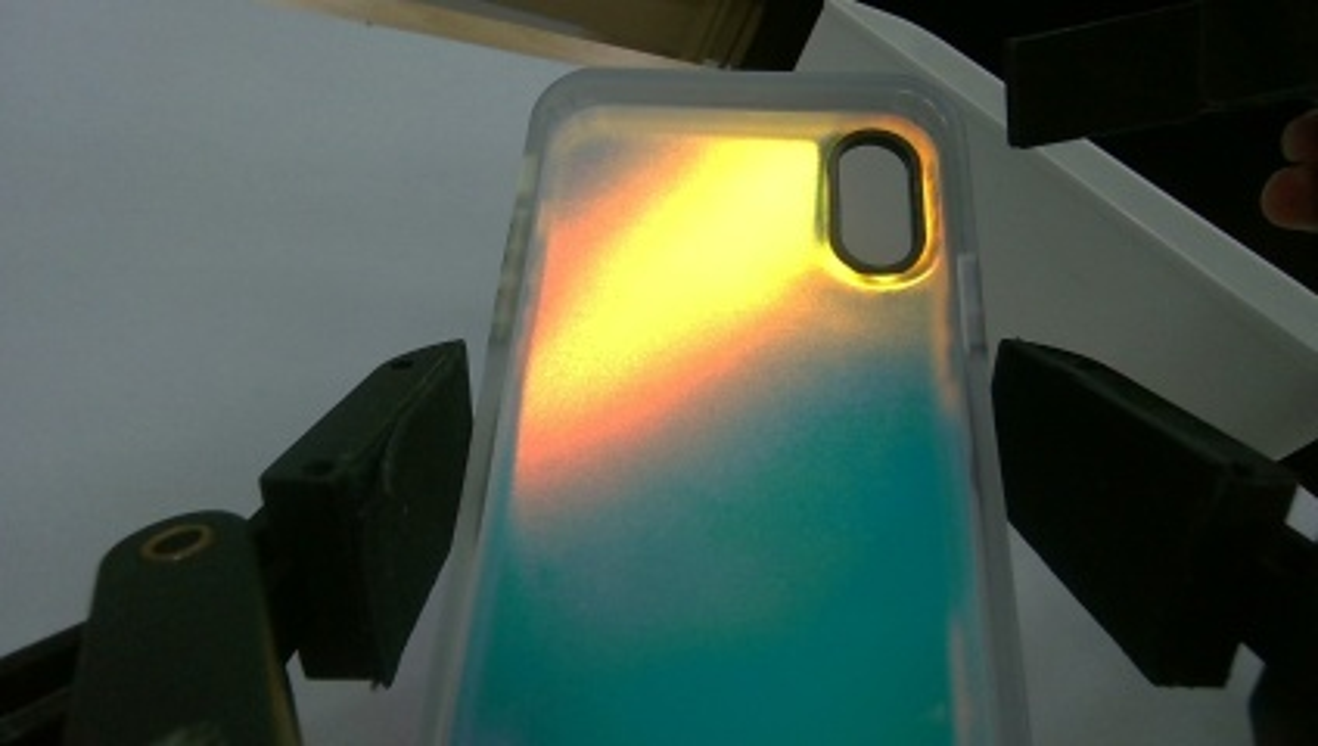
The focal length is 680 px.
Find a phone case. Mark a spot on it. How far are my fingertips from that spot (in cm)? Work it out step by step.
Where the fingertips would meet: at (719, 385), depth ~ 11.2 cm
Phone case: at (728, 567), depth ~ 8.0 cm
Forward = object depth - fingertip depth = 8.0 - 11.2 = -3.2 cm
Right of the fingertips ~ -0.2 cm
Down from the fingertips ~ 2.1 cm
Straight-line distance = sqrt(forward**2 + right**2 + down**2) = sqrt((-3.2)**2 + (-0.2)**2 + 2.1**2) = 3.8 cm
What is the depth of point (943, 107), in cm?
9.7
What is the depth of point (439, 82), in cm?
31.3
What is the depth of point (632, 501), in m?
0.084
